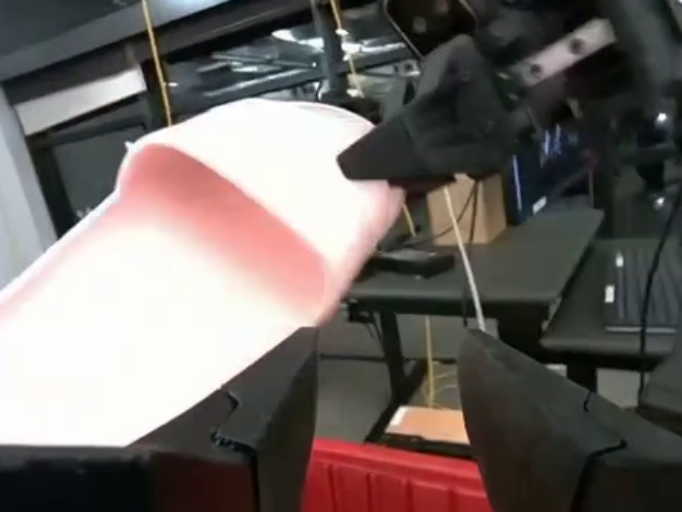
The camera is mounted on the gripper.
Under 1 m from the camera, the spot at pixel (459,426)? yes
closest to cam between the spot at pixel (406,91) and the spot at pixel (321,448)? spot at pixel (406,91)
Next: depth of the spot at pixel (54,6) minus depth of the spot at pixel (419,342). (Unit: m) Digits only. 1.22
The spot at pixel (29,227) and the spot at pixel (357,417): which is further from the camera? spot at pixel (29,227)
